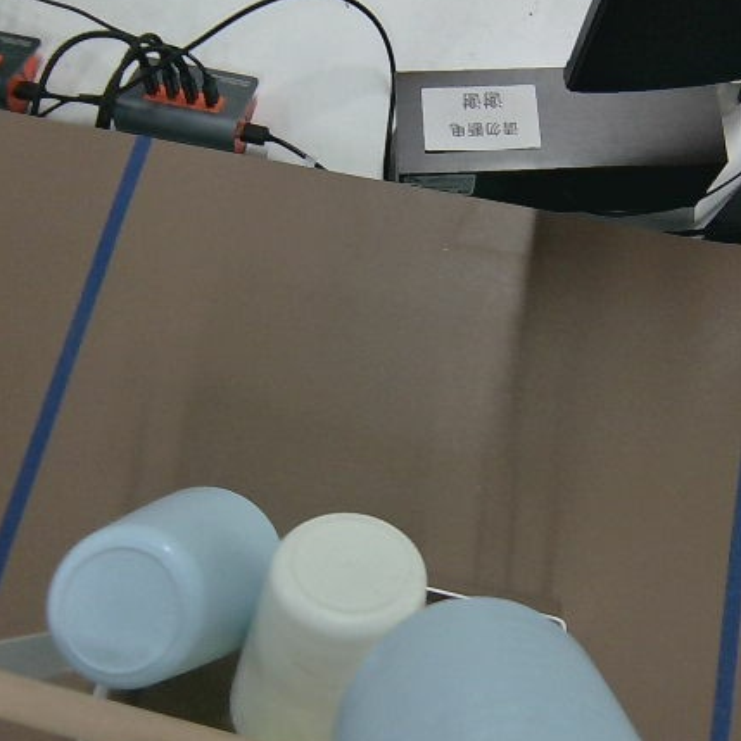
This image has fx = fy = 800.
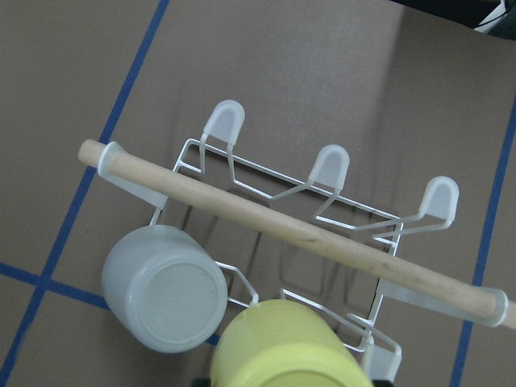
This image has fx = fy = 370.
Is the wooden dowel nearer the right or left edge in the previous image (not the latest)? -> left
